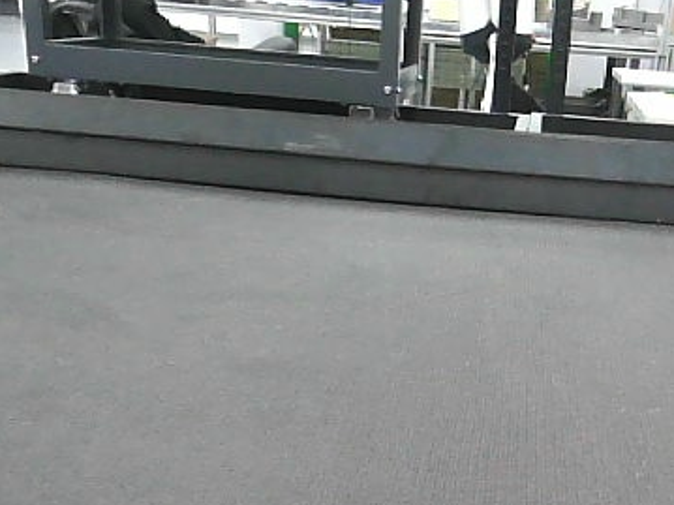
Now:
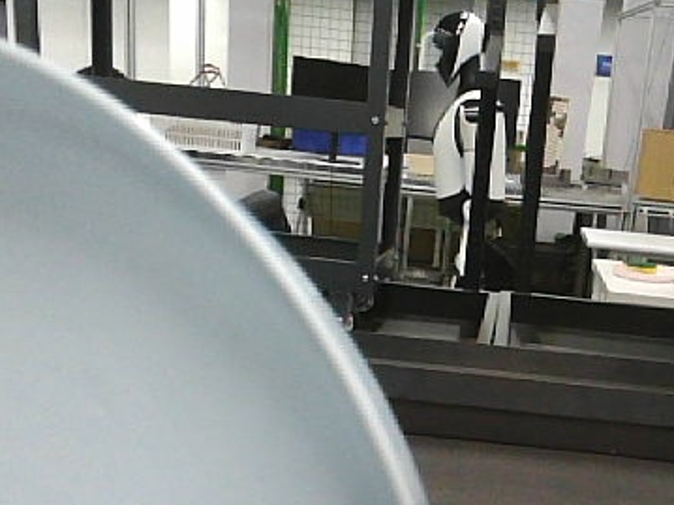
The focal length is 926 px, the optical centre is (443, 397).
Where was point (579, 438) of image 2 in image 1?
[621, 207]
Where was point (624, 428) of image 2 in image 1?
[670, 194]
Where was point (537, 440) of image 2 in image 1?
[576, 211]
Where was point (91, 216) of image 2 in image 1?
out of view
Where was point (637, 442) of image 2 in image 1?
out of view
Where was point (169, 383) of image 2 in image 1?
out of view
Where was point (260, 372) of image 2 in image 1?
out of view
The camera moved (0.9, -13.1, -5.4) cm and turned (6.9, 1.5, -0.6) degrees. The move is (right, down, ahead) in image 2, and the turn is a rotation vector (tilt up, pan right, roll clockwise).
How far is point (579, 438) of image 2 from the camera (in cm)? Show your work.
Same point in image 1: (621, 207)
Lens distortion: small
With the camera's turn undone = (621, 207) rotated by (-6.9, -1.5, 0.6) degrees = (595, 323)
Shift in y = 323 − 438 = -115 px
Pixels from centre = 323 − 397 = -74 px
Depth = (focal length × move down − pixels from centre × move ahead) / shift = (926 × (-13.1) − (-74) × (-5.4)) / (-115) = (-12130.6 − 399.6) / (-115) = -12530.2 / (-115) = 109.0 cm
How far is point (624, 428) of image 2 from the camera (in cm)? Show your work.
Same point in image 1: (670, 194)
Lens distortion: small
With the camera's turn undone = (670, 194) rotated by (-6.9, -1.5, 0.6) degrees = (642, 311)
Shift in y = 311 − 428 = -117 px
Pixels from centre = 311 − 397 = -86 px
Depth = (focal length × move down − pixels from centre × move ahead) / shift = (926 × (-13.1) − (-86) × (-5.4)) / (-117) = (-12130.6 − 464.4) / (-117) = -12595 / (-117) = 107.6 cm
